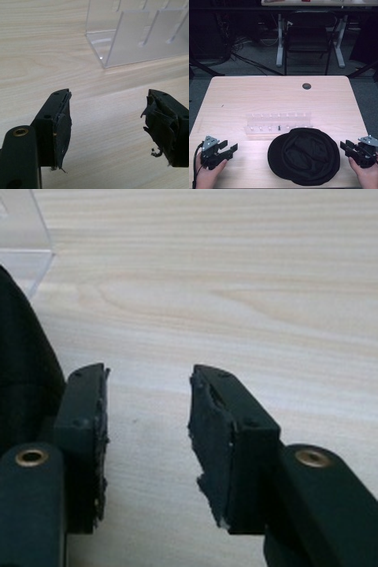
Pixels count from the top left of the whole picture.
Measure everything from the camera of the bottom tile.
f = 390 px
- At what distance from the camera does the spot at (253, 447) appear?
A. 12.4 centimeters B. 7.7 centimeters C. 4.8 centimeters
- B. 7.7 centimeters
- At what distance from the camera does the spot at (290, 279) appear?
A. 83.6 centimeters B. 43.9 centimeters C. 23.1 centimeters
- C. 23.1 centimeters
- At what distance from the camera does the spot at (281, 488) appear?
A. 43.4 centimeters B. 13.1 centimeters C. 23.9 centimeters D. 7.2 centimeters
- D. 7.2 centimeters
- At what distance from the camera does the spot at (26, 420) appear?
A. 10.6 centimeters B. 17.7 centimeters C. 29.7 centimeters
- A. 10.6 centimeters
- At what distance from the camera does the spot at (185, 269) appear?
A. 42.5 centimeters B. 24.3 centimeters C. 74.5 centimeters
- B. 24.3 centimeters
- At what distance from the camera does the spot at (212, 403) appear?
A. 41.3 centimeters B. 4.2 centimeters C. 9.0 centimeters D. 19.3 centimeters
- C. 9.0 centimeters
